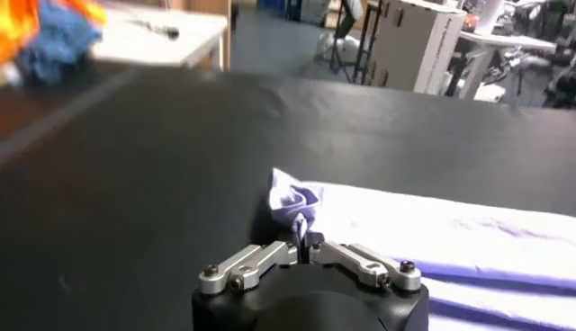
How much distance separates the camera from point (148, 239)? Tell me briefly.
Its depth is about 0.22 m.
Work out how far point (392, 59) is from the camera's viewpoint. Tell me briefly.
The depth is 1.51 m.
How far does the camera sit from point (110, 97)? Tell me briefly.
I'd say 0.42 m.
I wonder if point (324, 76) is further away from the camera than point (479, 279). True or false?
True.
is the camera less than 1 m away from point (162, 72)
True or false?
True.
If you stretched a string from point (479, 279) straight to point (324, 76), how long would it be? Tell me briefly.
I'd say 3.13 m.
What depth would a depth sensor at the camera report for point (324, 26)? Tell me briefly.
5.53 m from the camera.
